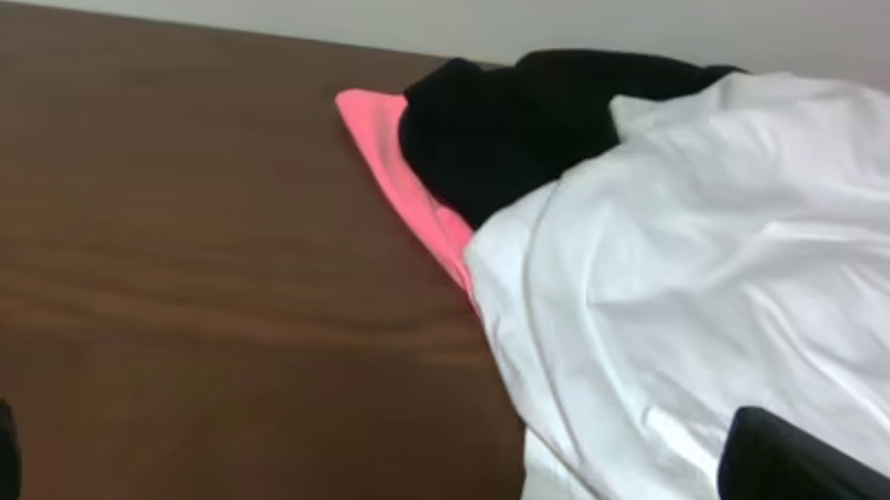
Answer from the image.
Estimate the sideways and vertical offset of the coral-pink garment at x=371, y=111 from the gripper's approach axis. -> left 1 millimeter, down 68 millimeters
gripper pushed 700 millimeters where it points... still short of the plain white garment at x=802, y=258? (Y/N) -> N
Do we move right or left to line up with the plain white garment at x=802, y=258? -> right
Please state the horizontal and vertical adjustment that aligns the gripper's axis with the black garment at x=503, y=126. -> right 80 millimeters, down 69 millimeters
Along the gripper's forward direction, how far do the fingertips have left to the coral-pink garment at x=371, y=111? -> 369 millimeters
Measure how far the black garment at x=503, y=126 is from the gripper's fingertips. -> 359 millimeters
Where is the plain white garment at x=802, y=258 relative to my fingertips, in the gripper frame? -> right 243 millimeters, down 125 millimeters, forward 280 millimeters
